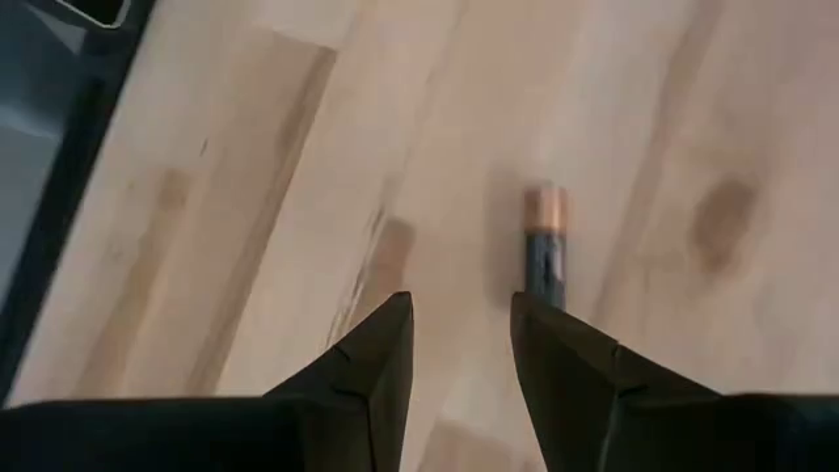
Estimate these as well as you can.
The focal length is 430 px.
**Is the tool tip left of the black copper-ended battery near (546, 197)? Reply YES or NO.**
YES

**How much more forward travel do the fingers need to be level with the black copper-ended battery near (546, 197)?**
0.054 m

